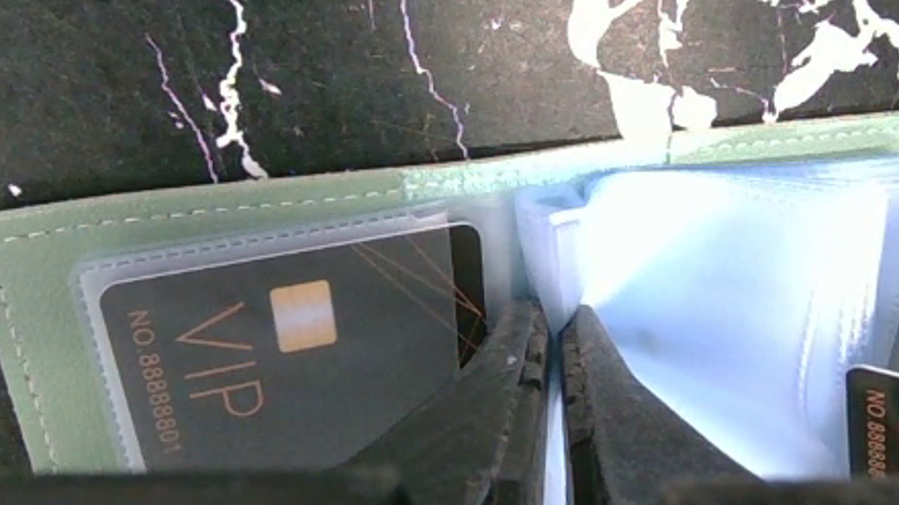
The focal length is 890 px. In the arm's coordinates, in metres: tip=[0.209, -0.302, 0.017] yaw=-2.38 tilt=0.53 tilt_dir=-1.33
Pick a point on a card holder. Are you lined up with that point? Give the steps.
Card holder: at (23, 309)
Where the gripper would land: (547, 311)
Gap right in the image ≈ -0.078 m
Gap up in the image ≈ 0.012 m
Image right, in the arm's axes = (cos(yaw), sin(yaw)) = (cos(-2.38), sin(-2.38)) = (-0.724, -0.690)
Image up, in the arm's axes = (-sin(yaw), cos(yaw)) = (0.690, -0.724)
Move = gap right × image right + gap up × image up = -0.078 × (-0.724, -0.690) + 0.012 × (0.690, -0.724) = (0.065, 0.045) m
Goal = tip + move = (0.209, -0.302) + (0.065, 0.045) = (0.274, -0.257) m
Length of the move = √(0.065² + 0.045²) = 0.079 m
Lined up (within 0.02 m)? 0.079 ≥ 0.02, so no
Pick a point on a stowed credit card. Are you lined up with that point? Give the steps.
Stowed credit card: at (268, 350)
Where the gripper would land: (547, 311)
Gap right in the image ≈ -0.045 m
Gap up in the image ≈ 0.003 m
Image right, in the arm's axes = (cos(yaw), sin(yaw)) = (cos(-2.38), sin(-2.38)) = (-0.724, -0.690)
Image up, in the arm's axes = (-sin(yaw), cos(yaw)) = (0.690, -0.724)
Move = gap right × image right + gap up × image up = -0.045 × (-0.724, -0.690) + 0.003 × (0.690, -0.724) = (0.035, 0.029) m
Goal = tip + move = (0.209, -0.302) + (0.035, 0.029) = (0.244, -0.273) m
Length of the move = √(0.035² + 0.029²) = 0.045 m
Lined up (within 0.02 m)? 0.045 ≥ 0.02, so no
